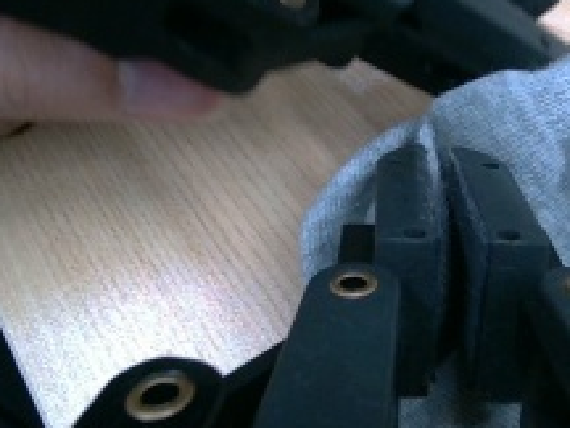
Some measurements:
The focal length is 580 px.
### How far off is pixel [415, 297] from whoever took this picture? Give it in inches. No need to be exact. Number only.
3

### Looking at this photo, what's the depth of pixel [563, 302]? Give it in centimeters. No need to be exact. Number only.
6

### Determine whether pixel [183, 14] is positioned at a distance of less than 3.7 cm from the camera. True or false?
False.

